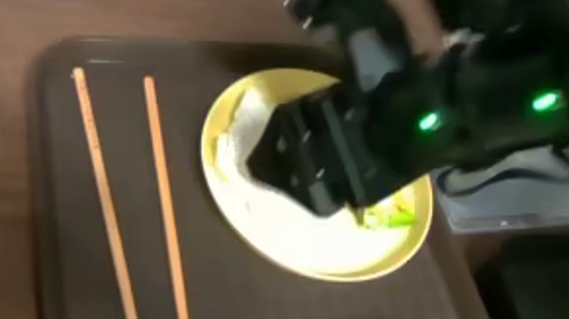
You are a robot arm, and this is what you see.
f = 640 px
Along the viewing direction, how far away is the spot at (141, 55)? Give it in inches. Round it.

Around 19 in.

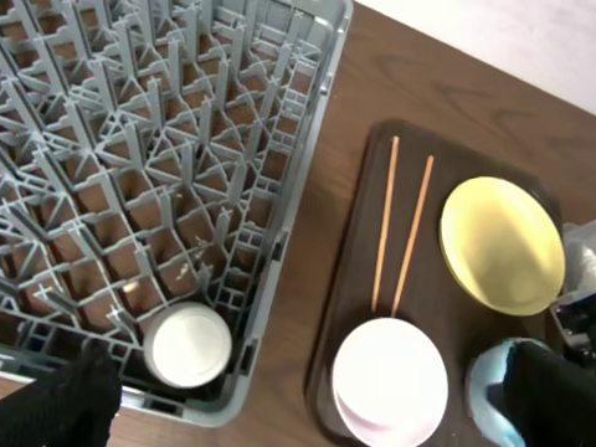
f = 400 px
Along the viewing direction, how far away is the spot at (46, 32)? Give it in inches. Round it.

Around 18 in.

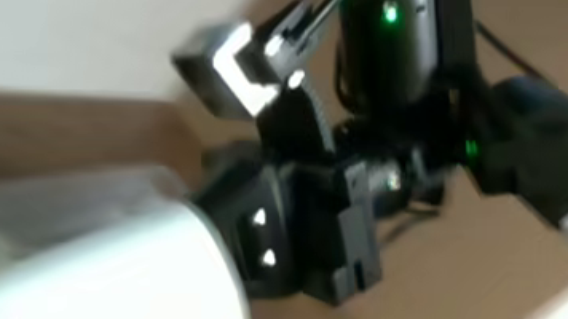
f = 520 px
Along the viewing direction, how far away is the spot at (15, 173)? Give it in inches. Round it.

Around 26 in.

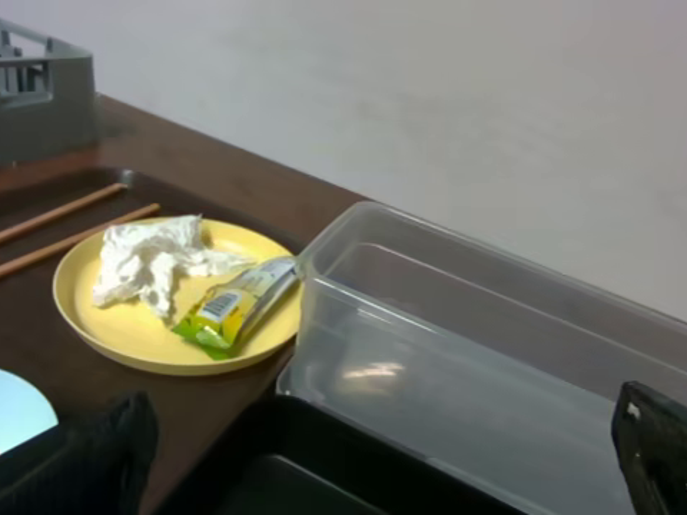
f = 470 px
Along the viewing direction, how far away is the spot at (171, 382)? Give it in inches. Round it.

Around 12 in.

